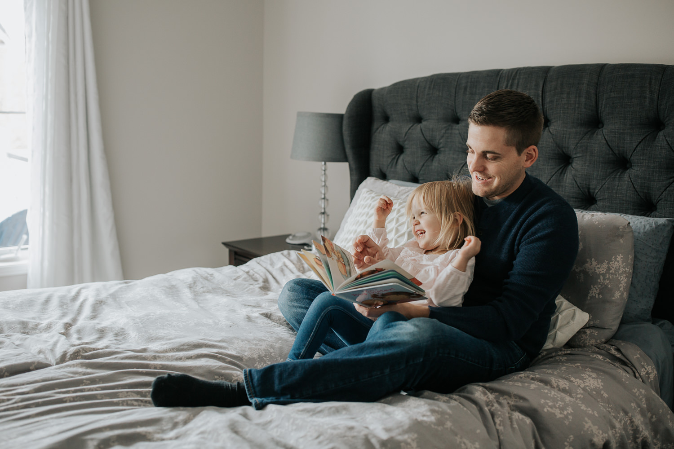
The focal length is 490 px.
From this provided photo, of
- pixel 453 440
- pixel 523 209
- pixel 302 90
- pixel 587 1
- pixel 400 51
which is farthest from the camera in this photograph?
pixel 302 90

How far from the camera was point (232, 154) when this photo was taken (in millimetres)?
3297

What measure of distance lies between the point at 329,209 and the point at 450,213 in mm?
1650

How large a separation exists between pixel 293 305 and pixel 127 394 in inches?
20.4

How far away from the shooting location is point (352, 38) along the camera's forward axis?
269cm

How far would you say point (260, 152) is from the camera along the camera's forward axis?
136 inches

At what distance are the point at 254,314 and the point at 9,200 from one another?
1.99 m

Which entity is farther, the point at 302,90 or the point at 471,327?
the point at 302,90

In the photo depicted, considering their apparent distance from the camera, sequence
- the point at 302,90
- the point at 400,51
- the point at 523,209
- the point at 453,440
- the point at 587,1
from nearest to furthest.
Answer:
the point at 453,440 < the point at 523,209 < the point at 587,1 < the point at 400,51 < the point at 302,90

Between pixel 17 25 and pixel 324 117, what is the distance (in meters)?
1.72

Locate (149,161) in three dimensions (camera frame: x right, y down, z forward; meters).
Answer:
(-1.14, -0.38, 2.96)

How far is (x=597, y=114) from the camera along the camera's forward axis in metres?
1.65

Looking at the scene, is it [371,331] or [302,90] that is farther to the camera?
[302,90]

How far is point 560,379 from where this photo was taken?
1.12m

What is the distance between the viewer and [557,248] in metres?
1.15

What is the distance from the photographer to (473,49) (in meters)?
2.14

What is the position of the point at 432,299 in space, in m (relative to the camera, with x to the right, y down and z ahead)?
(0.23, 0.19, 1.20)

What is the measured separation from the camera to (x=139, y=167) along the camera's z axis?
2.93 meters

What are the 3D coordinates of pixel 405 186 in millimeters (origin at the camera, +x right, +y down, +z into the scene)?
(295, -162, 2078)

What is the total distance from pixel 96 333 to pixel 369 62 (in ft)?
6.31

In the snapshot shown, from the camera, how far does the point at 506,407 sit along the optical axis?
1012 millimetres

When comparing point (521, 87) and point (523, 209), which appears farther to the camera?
point (521, 87)

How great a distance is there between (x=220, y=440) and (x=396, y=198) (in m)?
1.26
